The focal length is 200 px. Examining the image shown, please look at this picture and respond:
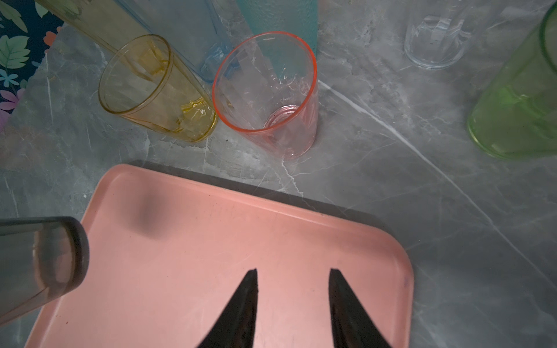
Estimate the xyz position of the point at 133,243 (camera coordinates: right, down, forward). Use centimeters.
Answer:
(-19.2, 8.7, 23.9)

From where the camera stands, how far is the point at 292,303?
0.181 m

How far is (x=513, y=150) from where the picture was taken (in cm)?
15.5

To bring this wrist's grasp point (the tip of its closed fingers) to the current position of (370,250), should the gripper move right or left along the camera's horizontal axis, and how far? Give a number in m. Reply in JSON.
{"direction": "right", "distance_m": 0.073}

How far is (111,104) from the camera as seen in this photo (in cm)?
18.9

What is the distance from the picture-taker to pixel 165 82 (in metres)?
0.173

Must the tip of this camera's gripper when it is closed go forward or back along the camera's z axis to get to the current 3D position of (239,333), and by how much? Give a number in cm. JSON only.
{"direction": "back", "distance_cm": 2.8}

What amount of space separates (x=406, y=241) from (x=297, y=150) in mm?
126

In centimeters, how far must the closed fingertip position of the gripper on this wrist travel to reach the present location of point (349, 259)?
10.5

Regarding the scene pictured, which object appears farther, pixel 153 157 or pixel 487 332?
pixel 153 157

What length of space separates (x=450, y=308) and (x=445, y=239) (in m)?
0.049

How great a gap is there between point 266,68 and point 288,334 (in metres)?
0.228

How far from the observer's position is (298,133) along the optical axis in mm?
161

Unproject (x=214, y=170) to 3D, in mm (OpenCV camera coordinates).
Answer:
(-95, 3, 243)

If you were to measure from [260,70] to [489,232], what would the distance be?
23.8cm

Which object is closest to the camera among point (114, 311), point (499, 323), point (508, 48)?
point (499, 323)

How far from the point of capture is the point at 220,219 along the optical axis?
0.724ft

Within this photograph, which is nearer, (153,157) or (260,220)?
(260,220)

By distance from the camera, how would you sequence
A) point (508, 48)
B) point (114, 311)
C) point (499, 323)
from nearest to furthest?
point (499, 323) → point (508, 48) → point (114, 311)

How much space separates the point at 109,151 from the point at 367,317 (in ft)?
1.266

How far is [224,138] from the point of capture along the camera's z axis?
0.830ft

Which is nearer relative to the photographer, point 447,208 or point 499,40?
point 447,208

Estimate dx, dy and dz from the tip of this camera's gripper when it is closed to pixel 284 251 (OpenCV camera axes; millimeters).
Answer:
(-4, 27, 101)

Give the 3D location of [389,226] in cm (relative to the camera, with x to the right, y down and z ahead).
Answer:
(9.2, 5.1, 18.2)

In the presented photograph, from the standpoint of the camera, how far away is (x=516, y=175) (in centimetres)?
16.9

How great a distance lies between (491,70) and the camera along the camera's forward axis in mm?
198

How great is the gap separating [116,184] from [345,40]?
357 millimetres
